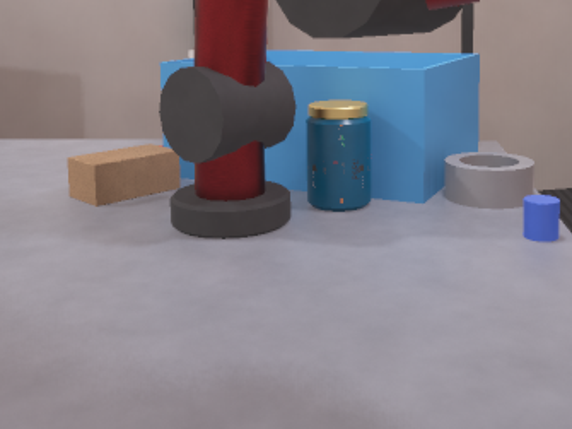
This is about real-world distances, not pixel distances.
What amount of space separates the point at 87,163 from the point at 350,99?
1.133 ft

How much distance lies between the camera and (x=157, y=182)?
1.006 metres

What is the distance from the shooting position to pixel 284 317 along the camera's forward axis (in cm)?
61.5

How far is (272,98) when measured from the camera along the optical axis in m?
0.817

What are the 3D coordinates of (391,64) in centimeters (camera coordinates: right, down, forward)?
(17.7, -25.0, 119.8)

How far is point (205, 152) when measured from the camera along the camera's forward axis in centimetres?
79.4

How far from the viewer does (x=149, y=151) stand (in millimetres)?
1016

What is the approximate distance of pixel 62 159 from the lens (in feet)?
4.071

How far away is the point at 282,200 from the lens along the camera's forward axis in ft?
2.742

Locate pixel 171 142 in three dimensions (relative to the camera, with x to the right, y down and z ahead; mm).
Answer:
(-128, -81, 830)

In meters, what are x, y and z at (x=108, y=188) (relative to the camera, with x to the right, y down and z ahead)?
(-0.226, -0.034, 0.958)

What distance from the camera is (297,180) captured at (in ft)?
3.287

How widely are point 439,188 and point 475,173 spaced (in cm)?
10.0

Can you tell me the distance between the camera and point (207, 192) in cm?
83.3
